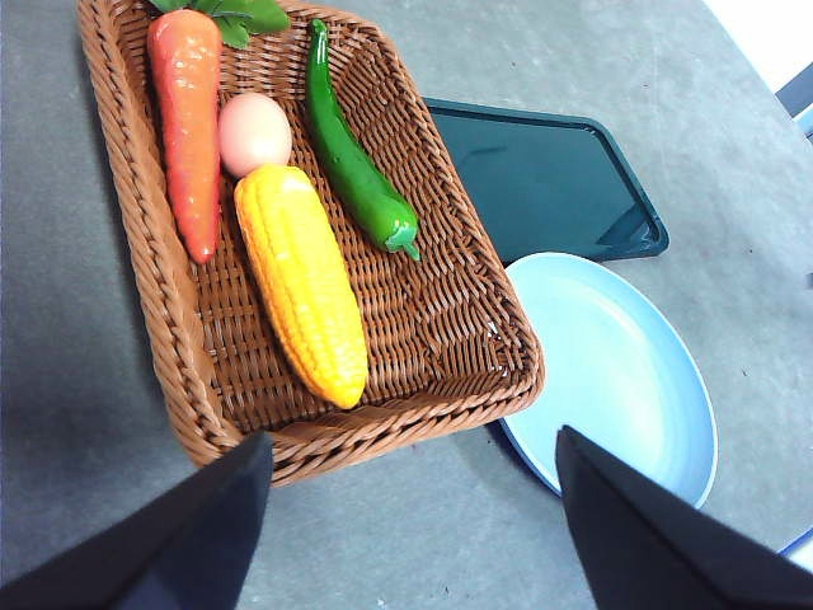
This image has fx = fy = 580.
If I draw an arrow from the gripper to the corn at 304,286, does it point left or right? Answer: Left
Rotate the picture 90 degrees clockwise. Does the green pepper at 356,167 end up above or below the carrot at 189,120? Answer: Below
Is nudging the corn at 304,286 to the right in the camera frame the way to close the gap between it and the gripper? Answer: Yes
